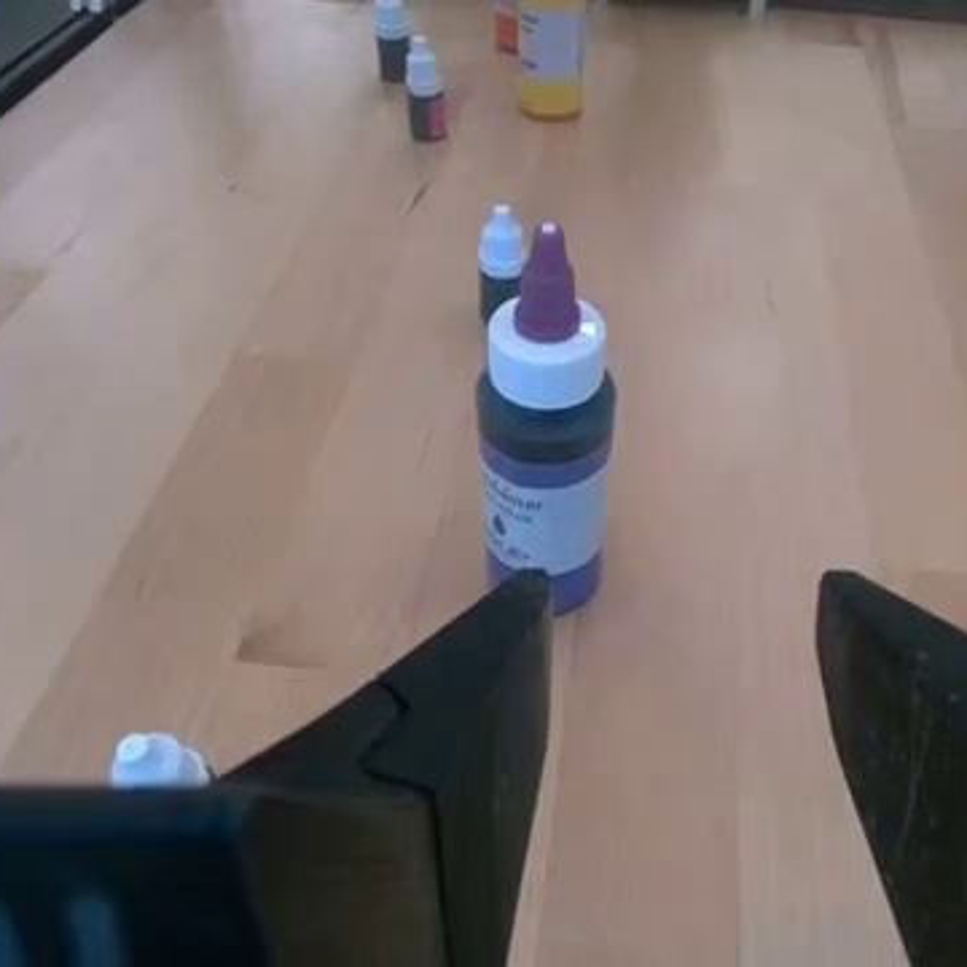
**Question:** What is the current distance between the fingertips and the tiny bottle at pixel (x=425, y=89)? Report lengths in mm.
**Answer:** Roughly 390 mm.

**Question:** Give the along-axis distance from the fingertip plane to the purple-capped bottle at pixel (x=543, y=388). Report lengths in mm.
**Answer:** Roughly 95 mm.

**Question:** How far left or right of the fingertips is the purple-capped bottle at pixel (x=543, y=388)? Report lengths in mm.
**Answer:** 25 mm to the left.

